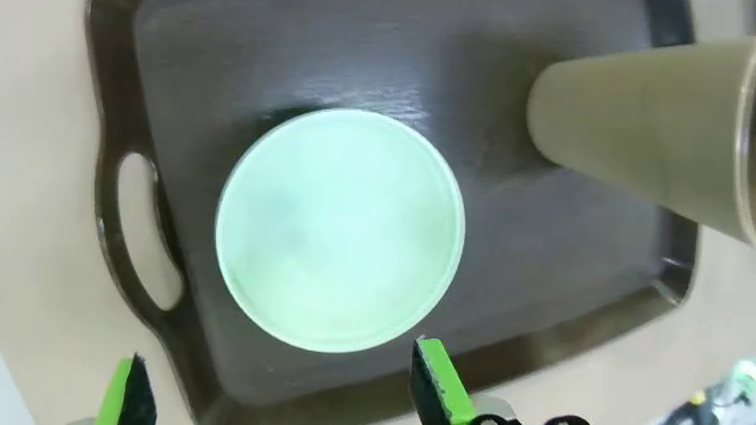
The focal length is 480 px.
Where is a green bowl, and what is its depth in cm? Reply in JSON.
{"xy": [339, 228], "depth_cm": 26.2}
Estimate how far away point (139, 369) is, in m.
0.13
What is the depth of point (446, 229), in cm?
23.2
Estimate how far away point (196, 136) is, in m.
0.25
